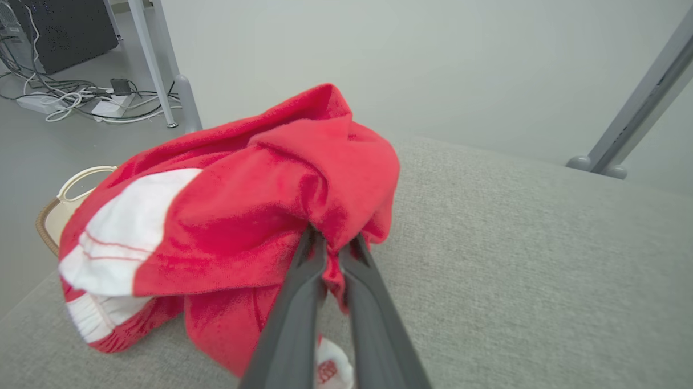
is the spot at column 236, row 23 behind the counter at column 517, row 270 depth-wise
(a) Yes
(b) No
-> a
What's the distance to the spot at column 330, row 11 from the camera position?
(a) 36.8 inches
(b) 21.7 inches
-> b
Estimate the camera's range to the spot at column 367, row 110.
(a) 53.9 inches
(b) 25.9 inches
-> b
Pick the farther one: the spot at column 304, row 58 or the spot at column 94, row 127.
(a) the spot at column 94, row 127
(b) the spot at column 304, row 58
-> a
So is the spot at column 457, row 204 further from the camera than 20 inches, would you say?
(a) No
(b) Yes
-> a
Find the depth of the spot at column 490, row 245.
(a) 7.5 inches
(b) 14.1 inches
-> a
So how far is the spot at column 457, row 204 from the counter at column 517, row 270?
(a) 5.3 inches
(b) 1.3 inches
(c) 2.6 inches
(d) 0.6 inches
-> c
